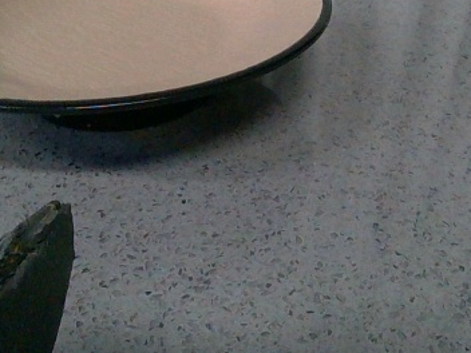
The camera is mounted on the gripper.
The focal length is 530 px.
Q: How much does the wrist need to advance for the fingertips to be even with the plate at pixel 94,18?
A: The plate at pixel 94,18 lies ahead of the gripper tips, along the gripper axis, by 229 mm.
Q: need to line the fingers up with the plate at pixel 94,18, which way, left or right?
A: To bring the tool in line with the plate at pixel 94,18, nudge it left.
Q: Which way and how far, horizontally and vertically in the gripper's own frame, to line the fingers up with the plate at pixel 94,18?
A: The sideways and vertical offset from the gripper's axis to the plate at pixel 94,18 is 94 mm left and 50 mm down.
